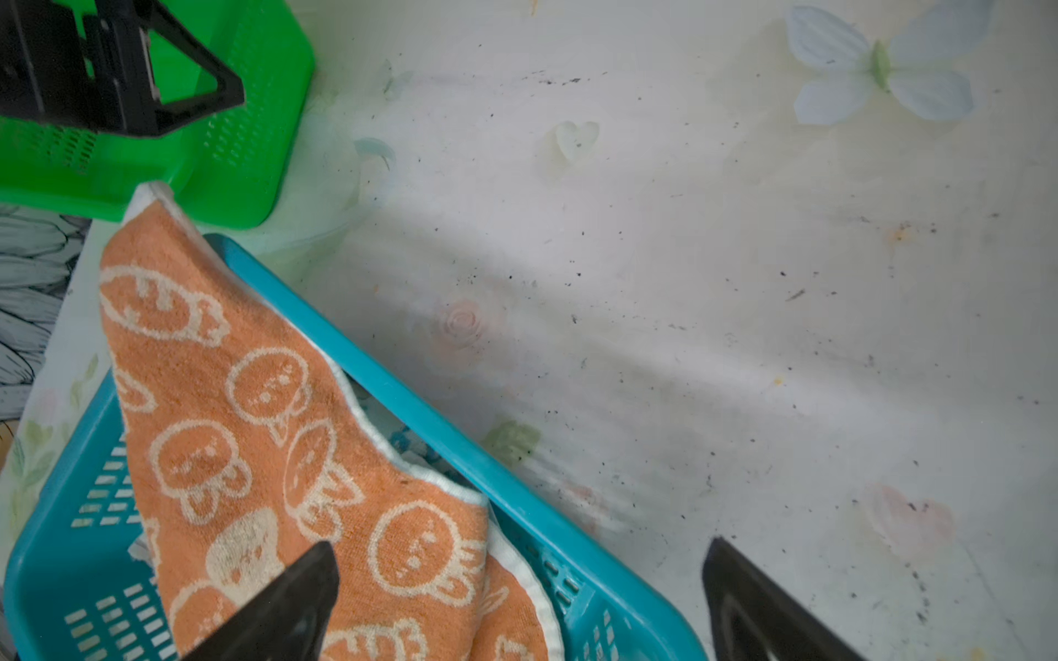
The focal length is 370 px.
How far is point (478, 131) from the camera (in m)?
0.309
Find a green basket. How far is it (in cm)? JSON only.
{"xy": [215, 157], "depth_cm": 29.2}
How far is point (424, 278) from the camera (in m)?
0.302
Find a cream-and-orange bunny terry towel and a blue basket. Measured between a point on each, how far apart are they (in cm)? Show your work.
Cream-and-orange bunny terry towel: at (262, 464), depth ~ 22.9 cm
Blue basket: at (82, 604), depth ~ 24.6 cm
Offset in the image plane ~ 16.1 cm
Depth offset = 24.6 - 22.9 = 1.7 cm
Total distance = sqrt(offset in the image plane**2 + depth offset**2) = sqrt(16.1**2 + 1.7**2) = 16.2 cm
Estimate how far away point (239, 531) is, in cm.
21.3
